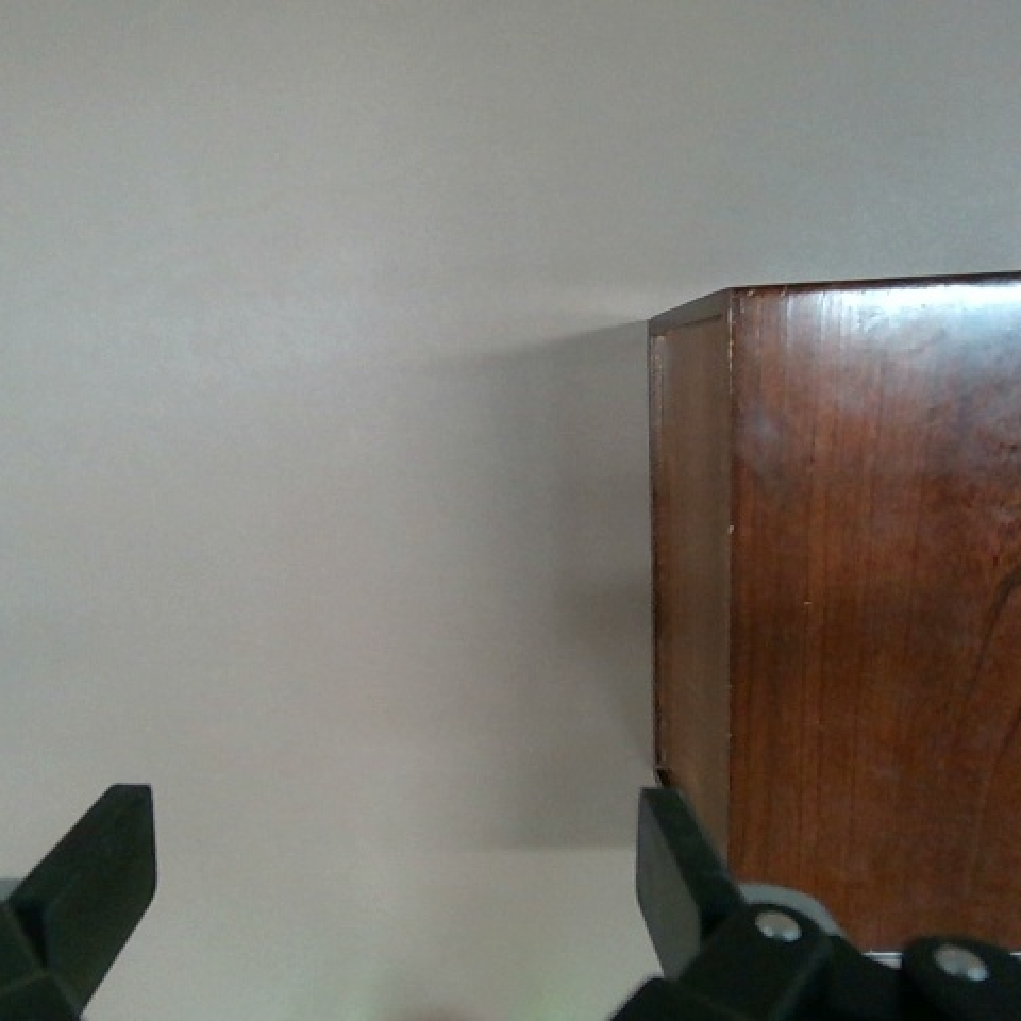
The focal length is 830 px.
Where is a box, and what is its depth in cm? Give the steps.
Location: (919, 639)
Opposite edges: (884, 283), (884, 947)
Apparent size = 947 − 283 = 664 px
Actual size ≈ 33.6 cm
Distance from the camera = focal length × actual size / apparent size = 830 × 33.6 / 664 = 42.0 cm
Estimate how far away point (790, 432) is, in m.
0.386
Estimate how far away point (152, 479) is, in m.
0.627
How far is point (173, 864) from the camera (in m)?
0.678
